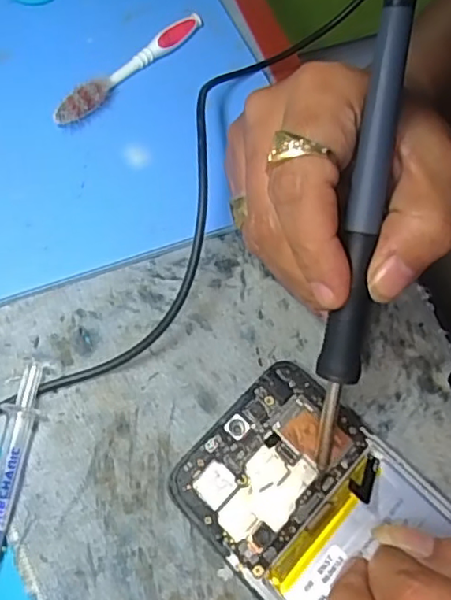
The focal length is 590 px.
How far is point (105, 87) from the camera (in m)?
0.318
